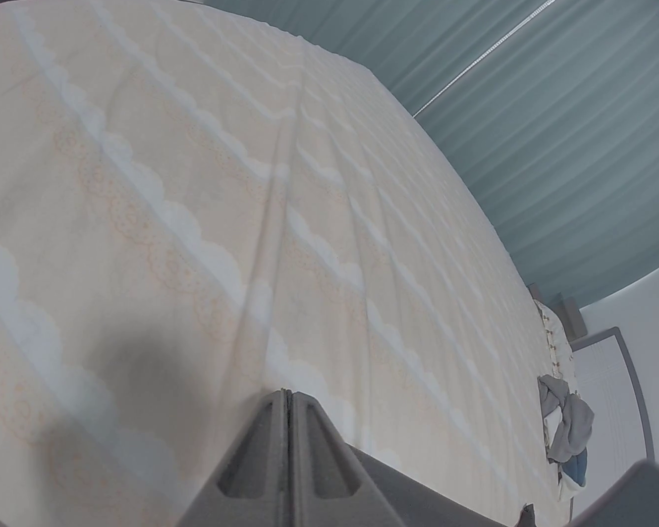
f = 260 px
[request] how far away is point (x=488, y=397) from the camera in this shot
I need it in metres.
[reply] 0.273 m.
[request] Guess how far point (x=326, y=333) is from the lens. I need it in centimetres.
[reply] 14.1 cm.
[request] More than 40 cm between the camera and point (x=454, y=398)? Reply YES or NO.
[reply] NO.
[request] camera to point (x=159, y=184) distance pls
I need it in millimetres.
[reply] 109 mm.
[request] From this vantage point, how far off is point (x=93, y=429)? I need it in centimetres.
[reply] 5.1 cm.
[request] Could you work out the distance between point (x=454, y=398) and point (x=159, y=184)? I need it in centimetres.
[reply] 28.0 cm.
